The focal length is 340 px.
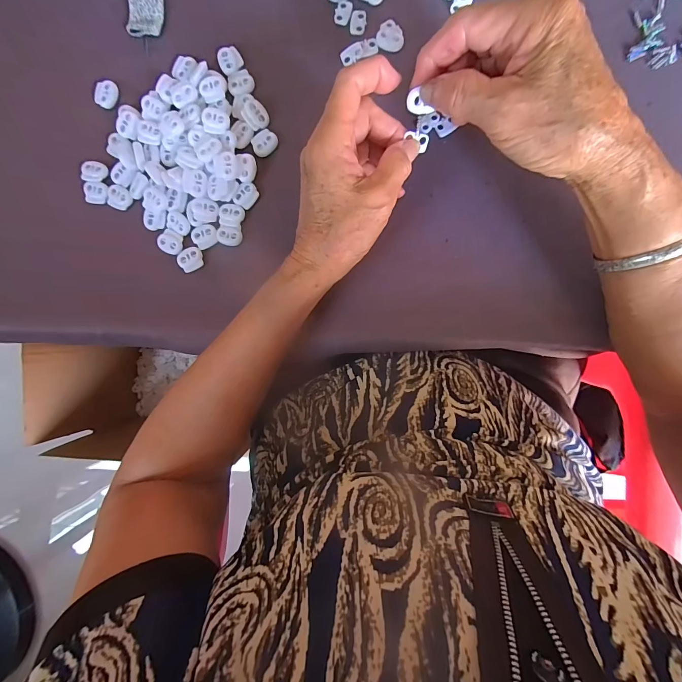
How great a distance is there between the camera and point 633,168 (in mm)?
182

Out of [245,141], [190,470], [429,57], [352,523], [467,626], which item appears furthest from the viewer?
[245,141]

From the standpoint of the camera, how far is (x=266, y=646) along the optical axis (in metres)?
0.145

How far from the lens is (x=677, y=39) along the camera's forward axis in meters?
0.260

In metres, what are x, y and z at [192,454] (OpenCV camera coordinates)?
(-0.114, 0.087, 0.259)

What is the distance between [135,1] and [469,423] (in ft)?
1.474

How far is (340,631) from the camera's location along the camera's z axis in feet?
0.456

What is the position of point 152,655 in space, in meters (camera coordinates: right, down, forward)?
(-0.083, 0.138, 0.148)

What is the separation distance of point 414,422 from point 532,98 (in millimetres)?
212

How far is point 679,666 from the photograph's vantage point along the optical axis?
0.427 feet

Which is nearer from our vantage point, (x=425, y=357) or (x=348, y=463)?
(x=348, y=463)

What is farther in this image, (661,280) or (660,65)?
(660,65)

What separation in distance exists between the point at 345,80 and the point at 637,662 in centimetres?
31.4

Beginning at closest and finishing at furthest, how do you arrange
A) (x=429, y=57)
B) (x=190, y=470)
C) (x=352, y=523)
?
(x=352, y=523) → (x=429, y=57) → (x=190, y=470)

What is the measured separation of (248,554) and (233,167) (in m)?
0.280

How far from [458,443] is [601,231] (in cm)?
16.8

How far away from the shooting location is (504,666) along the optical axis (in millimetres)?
129

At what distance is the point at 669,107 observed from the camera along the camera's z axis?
26.3 cm

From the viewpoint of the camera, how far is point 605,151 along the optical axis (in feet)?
0.594

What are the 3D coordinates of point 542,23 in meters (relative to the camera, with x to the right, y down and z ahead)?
(0.101, -0.159, 0.169)

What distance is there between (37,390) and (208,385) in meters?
0.538

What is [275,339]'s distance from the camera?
0.824 feet

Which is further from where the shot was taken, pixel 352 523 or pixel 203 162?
pixel 203 162
